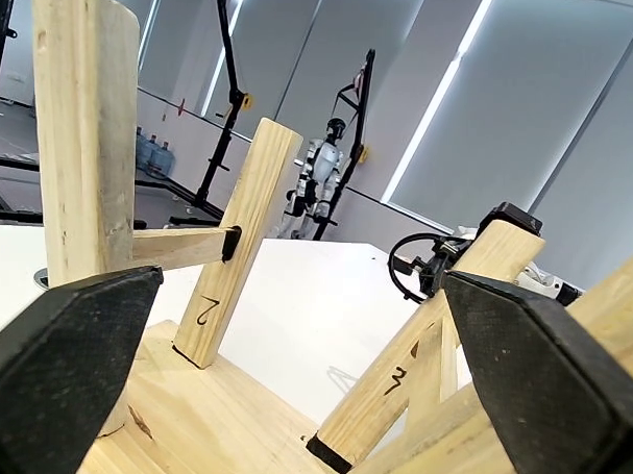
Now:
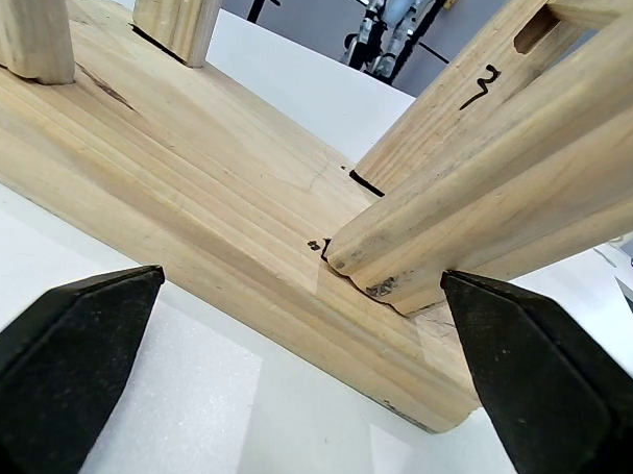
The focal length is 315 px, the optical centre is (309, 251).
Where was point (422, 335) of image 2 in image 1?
out of view
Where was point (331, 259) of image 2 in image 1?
out of view
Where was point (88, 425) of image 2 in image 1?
on the gripper
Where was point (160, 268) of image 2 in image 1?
out of view
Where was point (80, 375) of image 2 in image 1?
on the gripper
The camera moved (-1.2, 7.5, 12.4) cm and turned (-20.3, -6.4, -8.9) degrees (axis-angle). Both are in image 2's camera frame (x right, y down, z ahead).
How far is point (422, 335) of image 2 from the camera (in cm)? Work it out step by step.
In image 1: out of view, so can't triangulate
Depth by eye: about 10.9 cm
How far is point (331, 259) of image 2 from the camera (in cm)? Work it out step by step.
In image 1: out of view, so can't triangulate
Depth by eye: about 11.7 cm
